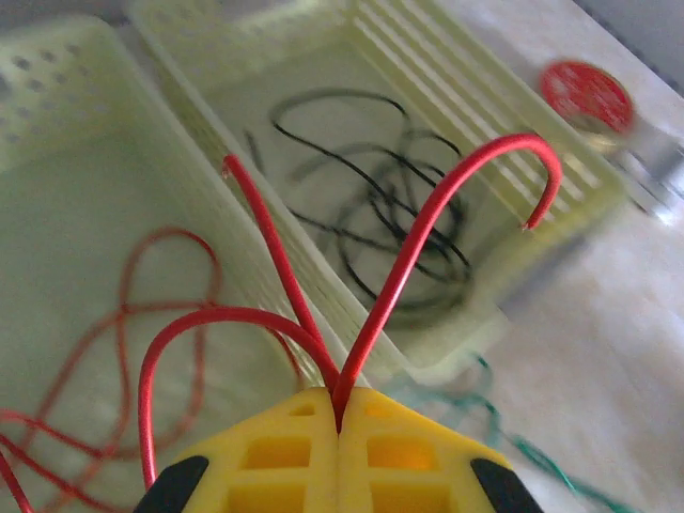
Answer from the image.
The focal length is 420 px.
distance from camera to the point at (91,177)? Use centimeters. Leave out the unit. 29.6
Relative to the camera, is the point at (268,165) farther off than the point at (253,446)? yes
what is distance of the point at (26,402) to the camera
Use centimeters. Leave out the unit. 23.2
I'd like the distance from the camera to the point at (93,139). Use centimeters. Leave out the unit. 30.9
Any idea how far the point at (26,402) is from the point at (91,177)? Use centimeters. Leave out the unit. 15.2
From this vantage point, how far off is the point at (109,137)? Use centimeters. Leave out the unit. 31.3
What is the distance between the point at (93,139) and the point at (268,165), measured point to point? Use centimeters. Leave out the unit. 13.0
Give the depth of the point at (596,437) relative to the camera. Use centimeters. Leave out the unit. 28.5
